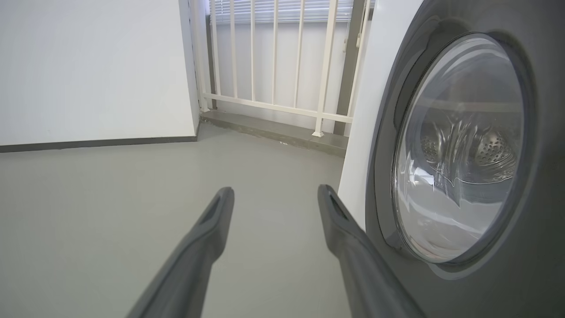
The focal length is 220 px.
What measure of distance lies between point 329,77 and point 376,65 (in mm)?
826

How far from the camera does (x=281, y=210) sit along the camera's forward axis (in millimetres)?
878

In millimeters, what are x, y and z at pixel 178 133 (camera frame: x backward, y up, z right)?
(-1476, 135, -691)

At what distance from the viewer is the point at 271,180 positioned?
1074 mm

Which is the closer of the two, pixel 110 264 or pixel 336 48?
pixel 110 264

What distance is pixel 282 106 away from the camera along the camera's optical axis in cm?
144.4

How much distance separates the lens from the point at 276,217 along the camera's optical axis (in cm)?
83.2

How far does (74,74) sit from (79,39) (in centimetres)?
19.6

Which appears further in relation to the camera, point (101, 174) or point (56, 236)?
point (101, 174)

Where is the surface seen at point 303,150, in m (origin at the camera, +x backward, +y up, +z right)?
(-1.407, 0.015, 0.142)

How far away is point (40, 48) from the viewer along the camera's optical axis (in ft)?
3.568

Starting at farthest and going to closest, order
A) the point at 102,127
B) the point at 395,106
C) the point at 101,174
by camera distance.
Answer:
the point at 102,127 → the point at 101,174 → the point at 395,106

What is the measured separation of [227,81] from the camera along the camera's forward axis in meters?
1.678

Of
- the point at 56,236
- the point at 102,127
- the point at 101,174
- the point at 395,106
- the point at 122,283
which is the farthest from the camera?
the point at 102,127

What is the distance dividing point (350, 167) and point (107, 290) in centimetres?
71.2

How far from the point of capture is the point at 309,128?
5.010 feet

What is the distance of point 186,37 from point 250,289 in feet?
4.724

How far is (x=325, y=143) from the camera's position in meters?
1.302

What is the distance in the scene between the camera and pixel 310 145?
1.374 m

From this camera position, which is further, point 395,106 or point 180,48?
point 180,48

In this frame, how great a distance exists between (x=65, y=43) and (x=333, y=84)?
1.490 m

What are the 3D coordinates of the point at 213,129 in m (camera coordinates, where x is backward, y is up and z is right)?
(-1.734, 0.190, -0.535)

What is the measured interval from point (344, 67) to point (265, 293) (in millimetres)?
1092
